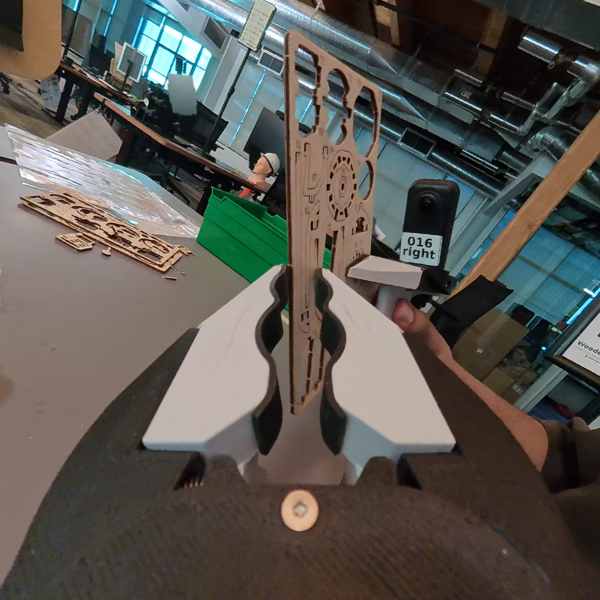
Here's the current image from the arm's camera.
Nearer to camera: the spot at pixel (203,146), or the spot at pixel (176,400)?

spot at pixel (176,400)

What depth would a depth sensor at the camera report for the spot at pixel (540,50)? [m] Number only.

2.17

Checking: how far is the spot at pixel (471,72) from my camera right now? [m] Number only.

3.85

